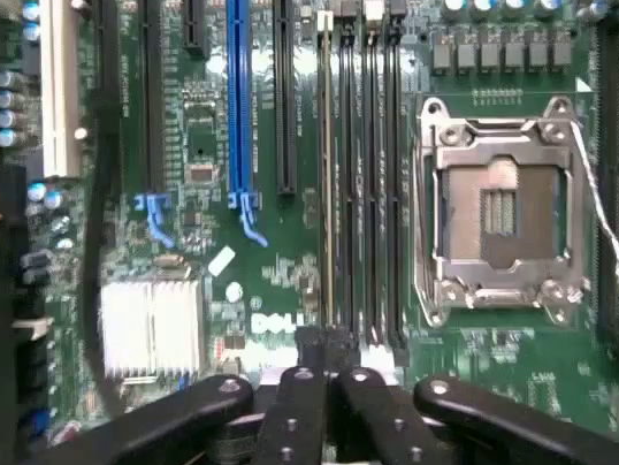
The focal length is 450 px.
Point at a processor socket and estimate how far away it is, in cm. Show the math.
Location: (497, 212)
Edges: (498, 119), (499, 307)
Span in the image = √((499 − 498)² + (307 − 119)²) = 188 px
Physical span ≈ 8.4 cm
Depth = focal length × physical span / span in the image = 450 × 8.4 / 188 = 20.1 cm
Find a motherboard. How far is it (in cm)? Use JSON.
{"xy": [357, 149], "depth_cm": 20.6}
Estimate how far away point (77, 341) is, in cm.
21.7
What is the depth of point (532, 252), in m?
0.202
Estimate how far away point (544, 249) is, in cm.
20.2
